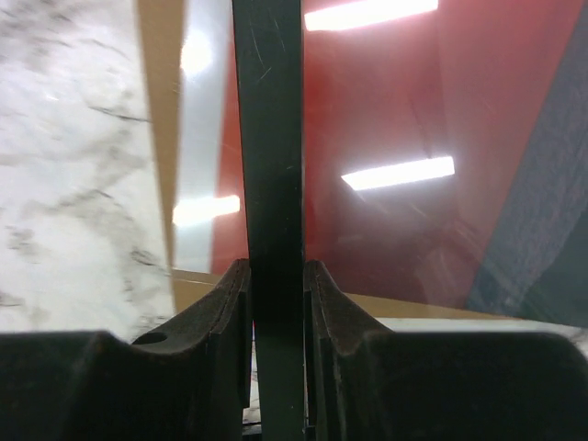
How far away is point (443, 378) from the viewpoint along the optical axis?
0.031 m

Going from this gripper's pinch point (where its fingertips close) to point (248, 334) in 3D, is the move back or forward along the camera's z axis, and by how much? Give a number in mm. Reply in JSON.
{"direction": "back", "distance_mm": 30}

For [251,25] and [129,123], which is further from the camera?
[129,123]

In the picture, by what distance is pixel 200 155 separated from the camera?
0.519ft

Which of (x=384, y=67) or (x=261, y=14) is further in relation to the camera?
(x=384, y=67)

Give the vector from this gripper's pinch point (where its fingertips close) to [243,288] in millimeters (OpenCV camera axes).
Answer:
(-10, 1, -39)

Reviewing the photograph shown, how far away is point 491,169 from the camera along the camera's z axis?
16.0 centimetres

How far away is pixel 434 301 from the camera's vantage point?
187mm

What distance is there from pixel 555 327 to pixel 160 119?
0.227 m

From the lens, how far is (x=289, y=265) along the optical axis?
133 millimetres

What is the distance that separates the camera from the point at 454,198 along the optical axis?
0.544ft

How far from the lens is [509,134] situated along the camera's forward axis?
0.508 ft

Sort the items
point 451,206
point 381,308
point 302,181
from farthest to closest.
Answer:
point 381,308 → point 451,206 → point 302,181

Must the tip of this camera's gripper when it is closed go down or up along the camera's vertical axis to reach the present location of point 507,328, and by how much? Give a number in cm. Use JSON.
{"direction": "down", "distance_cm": 3.8}

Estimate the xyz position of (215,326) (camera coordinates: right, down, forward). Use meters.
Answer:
(-0.018, 0.024, 0.082)

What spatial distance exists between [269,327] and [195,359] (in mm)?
87

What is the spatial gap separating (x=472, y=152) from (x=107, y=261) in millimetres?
183

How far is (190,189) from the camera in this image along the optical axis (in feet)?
0.538

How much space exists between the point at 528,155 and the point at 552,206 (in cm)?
2.9

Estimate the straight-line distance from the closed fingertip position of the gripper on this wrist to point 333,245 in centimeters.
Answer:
3.6

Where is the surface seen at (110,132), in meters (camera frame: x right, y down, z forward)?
(-0.083, -0.040, 0.160)

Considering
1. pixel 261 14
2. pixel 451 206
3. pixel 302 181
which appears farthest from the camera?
pixel 451 206

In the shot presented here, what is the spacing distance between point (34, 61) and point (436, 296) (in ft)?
0.702

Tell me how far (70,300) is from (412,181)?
7.38 inches

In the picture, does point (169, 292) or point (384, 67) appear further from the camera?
point (169, 292)

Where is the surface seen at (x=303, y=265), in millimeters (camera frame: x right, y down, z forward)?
(3, 16, 134)

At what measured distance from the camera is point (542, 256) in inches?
6.97
